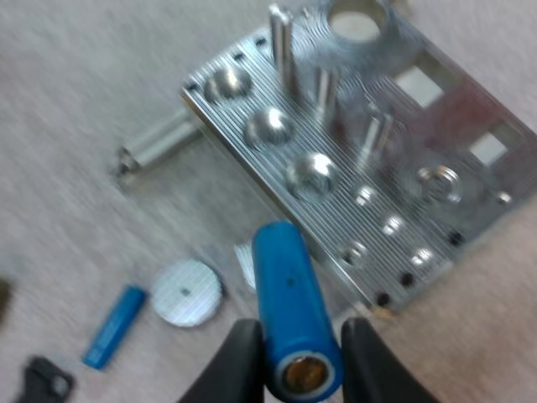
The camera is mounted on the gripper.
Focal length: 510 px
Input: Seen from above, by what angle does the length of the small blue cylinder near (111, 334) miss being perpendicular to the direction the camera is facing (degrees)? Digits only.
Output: 63
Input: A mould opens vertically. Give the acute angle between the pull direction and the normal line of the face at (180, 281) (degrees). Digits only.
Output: 2
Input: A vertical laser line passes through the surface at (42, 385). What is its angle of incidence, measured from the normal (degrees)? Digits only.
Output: 8
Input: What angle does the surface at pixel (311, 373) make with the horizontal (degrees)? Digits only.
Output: 41
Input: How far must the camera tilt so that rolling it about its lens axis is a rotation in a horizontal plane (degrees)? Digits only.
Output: 22
